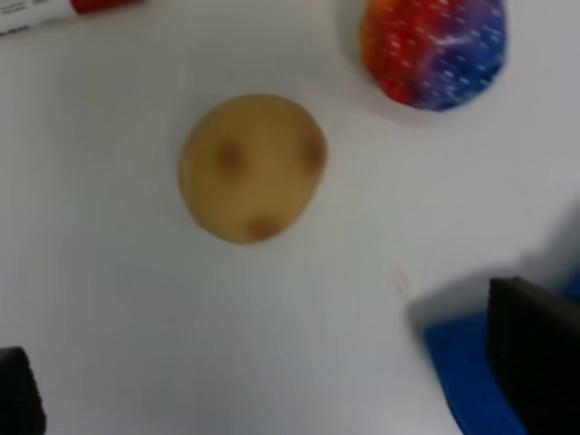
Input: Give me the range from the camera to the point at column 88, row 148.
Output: 0.316 m
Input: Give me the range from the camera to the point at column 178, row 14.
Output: 0.314 m
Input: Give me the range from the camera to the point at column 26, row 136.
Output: 0.317 m
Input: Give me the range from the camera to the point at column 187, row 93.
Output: 0.316 m
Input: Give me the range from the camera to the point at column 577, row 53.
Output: 0.307 m
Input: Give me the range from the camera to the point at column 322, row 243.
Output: 0.315 m
